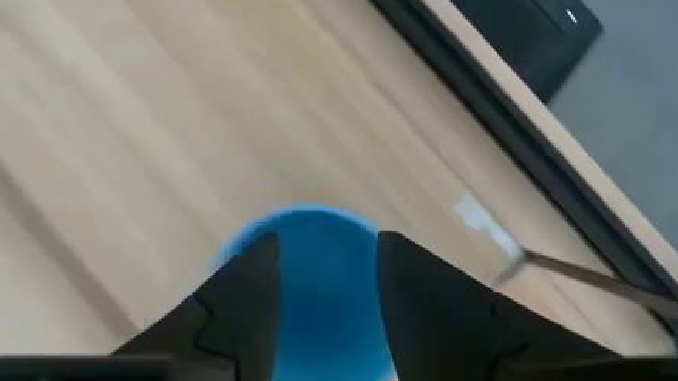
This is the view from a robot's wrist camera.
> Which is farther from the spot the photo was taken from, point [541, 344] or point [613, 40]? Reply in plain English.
Of point [541, 344] and point [613, 40], the more distant from the viewpoint is point [613, 40].
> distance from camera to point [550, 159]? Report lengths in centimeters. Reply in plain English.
The estimated depth of point [550, 159] from the camera is 33.9cm.
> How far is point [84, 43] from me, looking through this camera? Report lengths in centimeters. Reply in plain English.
In camera coordinates, point [84, 43] has a depth of 27.7cm.
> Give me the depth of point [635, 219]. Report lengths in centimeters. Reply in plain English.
Point [635, 219] is at a depth of 34.6cm.
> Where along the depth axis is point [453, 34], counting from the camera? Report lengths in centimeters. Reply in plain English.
Point [453, 34] is at a depth of 31.9cm.
